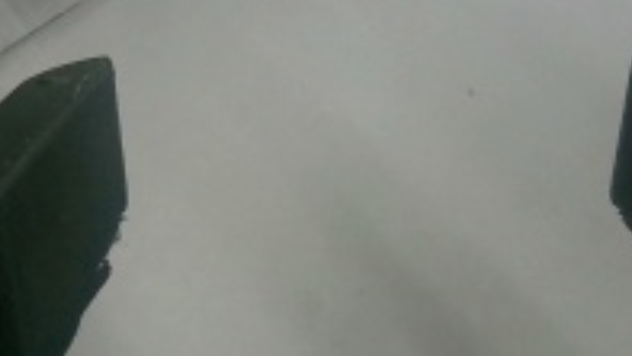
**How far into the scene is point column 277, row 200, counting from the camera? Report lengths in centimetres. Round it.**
18 centimetres

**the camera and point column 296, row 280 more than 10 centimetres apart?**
Yes

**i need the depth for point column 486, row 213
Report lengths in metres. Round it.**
0.17 metres

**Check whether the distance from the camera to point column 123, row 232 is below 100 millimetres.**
No

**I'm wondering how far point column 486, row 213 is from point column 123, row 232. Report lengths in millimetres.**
89 millimetres

